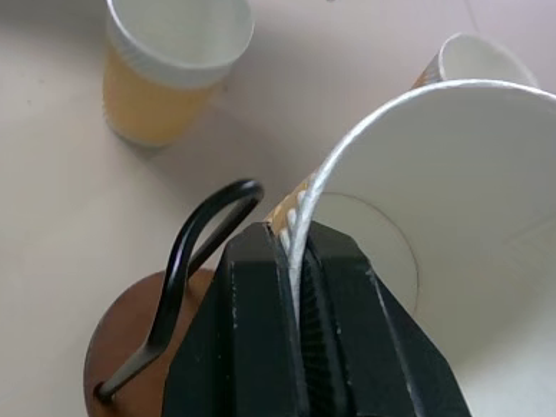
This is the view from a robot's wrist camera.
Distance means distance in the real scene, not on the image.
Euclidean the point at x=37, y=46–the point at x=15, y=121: 5.5 centimeters
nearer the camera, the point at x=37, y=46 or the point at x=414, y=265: the point at x=414, y=265
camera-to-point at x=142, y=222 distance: 30.3 centimeters
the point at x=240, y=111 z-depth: 36.1 centimeters
